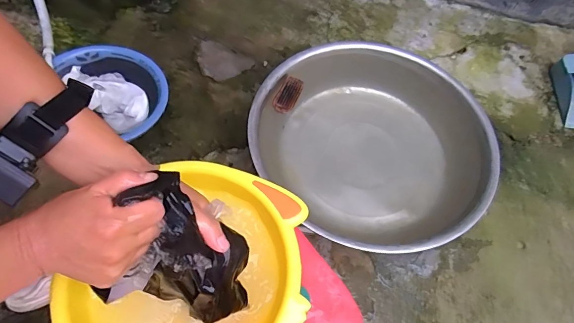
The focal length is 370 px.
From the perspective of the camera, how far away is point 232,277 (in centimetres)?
38.0

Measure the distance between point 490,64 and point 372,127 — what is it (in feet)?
1.806

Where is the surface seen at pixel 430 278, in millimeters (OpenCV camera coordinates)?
(380, 310, 980)

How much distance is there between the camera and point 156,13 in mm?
1404

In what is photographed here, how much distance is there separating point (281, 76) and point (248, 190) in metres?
0.677

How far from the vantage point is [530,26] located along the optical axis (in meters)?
1.376

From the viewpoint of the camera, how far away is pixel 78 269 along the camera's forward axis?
0.299 m

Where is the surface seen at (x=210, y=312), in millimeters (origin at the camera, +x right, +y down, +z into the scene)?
(-80, 158, 387)

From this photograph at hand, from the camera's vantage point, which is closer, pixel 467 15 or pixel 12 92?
pixel 12 92

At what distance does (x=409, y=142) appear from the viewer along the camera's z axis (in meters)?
1.117

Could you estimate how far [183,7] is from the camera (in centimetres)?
140.5

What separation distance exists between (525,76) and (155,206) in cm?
140.3

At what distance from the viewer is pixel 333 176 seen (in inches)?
41.76

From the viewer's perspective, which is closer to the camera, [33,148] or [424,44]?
[33,148]

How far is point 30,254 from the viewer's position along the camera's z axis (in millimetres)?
290

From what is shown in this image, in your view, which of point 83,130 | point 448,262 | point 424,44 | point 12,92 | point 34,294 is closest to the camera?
point 12,92

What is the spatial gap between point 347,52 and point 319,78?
122 millimetres

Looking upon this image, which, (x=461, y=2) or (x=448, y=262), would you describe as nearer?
(x=448, y=262)

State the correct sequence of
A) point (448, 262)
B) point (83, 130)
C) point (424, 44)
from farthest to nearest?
point (424, 44), point (448, 262), point (83, 130)

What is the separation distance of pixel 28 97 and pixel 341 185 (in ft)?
2.778

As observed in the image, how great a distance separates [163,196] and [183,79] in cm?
102.8

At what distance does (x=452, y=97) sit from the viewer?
3.572ft

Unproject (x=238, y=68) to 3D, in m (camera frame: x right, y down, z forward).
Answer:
(-0.168, -0.324, 1.282)
